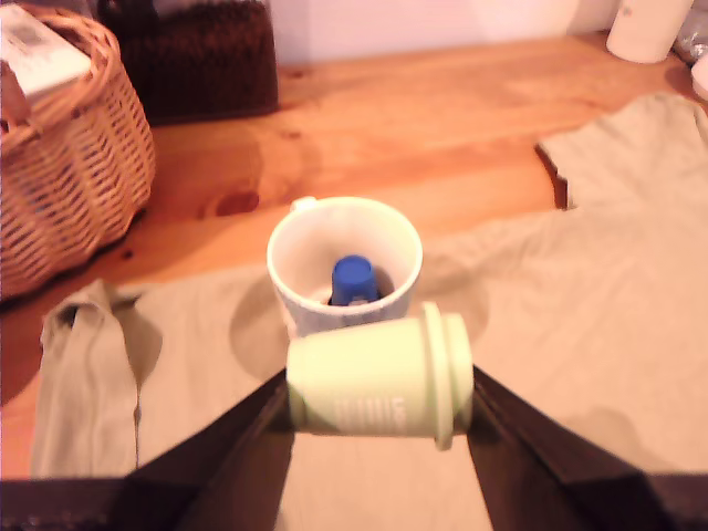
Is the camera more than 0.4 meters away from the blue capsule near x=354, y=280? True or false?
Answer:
False.
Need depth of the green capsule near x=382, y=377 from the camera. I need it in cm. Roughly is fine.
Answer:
11 centimeters.
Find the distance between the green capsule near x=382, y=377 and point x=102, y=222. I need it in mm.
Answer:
289 millimeters.
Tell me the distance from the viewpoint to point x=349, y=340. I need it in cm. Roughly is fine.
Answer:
12 centimeters.
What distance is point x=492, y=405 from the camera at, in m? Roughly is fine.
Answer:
0.10 meters.
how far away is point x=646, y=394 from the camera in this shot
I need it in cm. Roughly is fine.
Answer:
30 centimeters.
